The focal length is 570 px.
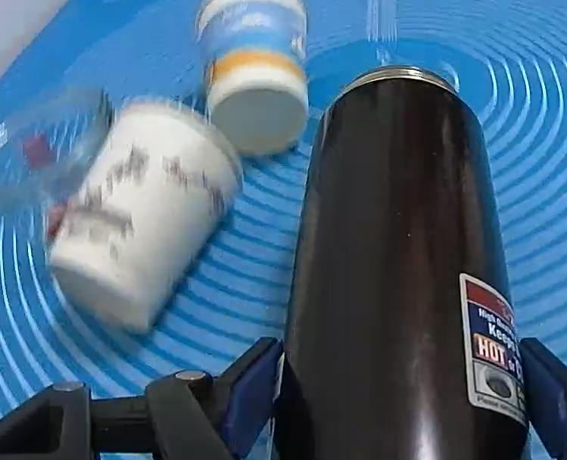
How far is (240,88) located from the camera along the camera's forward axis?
0.272 meters

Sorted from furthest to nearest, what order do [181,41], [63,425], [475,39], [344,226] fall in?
[181,41], [475,39], [344,226], [63,425]

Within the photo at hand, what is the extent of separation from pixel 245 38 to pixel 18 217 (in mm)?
174

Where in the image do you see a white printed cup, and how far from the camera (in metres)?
(143, 212), 0.221 metres

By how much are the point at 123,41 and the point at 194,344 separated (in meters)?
0.325

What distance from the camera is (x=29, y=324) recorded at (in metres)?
0.261

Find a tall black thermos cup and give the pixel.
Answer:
[400,265]

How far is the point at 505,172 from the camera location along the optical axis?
0.262 m

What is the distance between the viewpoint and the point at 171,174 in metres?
0.230

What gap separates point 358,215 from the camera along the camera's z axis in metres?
0.145

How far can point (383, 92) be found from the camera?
0.588 feet

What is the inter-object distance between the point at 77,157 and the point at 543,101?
0.832 feet

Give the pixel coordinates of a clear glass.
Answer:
(37,144)

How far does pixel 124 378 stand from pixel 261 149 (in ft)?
0.456

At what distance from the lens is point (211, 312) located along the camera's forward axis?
9.58 inches

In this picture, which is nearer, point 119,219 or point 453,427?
point 453,427

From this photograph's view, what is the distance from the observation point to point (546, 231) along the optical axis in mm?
232

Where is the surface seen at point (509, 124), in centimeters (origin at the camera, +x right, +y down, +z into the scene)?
(12.2, -5.8, 28.7)

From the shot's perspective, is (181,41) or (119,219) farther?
(181,41)

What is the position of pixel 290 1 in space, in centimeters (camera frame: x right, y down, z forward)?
(0.0, -13.5, 31.9)
